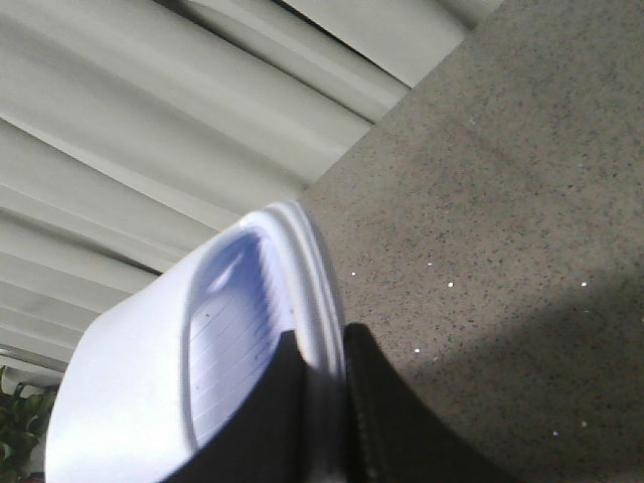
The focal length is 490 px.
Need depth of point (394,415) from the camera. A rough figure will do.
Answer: Along the camera's viewing axis, point (394,415) is 8 centimeters out.
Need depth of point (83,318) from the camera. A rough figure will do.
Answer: Along the camera's viewing axis, point (83,318) is 119 centimeters out.
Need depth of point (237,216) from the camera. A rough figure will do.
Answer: Along the camera's viewing axis, point (237,216) is 84 centimeters out.
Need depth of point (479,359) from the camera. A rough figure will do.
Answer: Along the camera's viewing axis, point (479,359) is 35 centimeters out.
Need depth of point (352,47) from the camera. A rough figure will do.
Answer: Along the camera's viewing axis, point (352,47) is 58 centimeters out.
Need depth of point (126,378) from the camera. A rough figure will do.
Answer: Along the camera's viewing axis, point (126,378) is 15 centimeters out.
